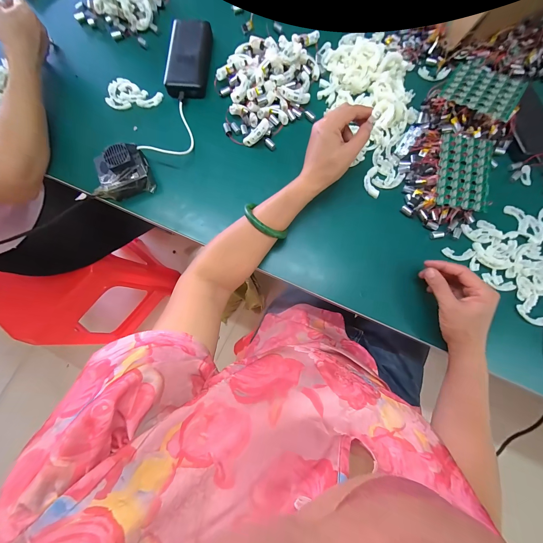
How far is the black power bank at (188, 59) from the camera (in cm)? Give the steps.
Opposite edges: (195, 20), (182, 98)
True size ≈ 15.2 cm
Size in the image = sqrt((195 - 182)^2 + (98 - 20)^2) = 79 px
Focal length ≈ 240 px
Depth = focal length * true size / size in the image = 240 * 15.2 / 79 = 46.2 cm
